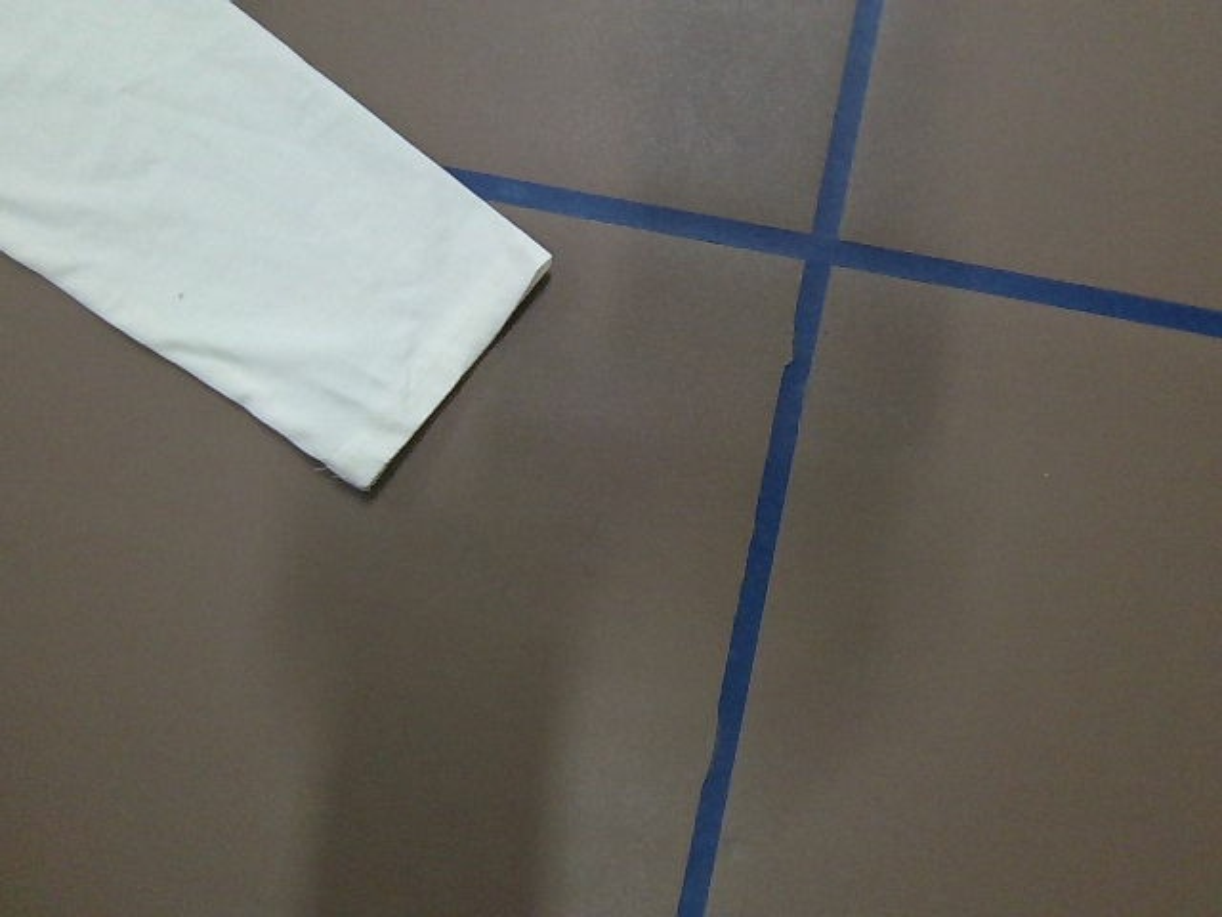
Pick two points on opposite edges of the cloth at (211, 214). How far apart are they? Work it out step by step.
Physical span ~ 12.6 cm
Opposite edges: (124, 328), (320, 74)
Apparent span = sqrt((320 - 124)**2 + (328 - 74)**2) = 321 px
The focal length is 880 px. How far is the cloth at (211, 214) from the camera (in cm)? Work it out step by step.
Distance from the camera = focal length * physical span / apparent span = 880 * 12.6 / 321 = 34.5 cm
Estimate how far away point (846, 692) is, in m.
0.34
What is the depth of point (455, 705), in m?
0.34
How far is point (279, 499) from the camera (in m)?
0.35
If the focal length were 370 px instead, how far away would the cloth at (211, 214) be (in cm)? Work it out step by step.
Distance from the camera = focal length * physical span / apparent span = 370 * 12.6 / 321 = 14.5 cm
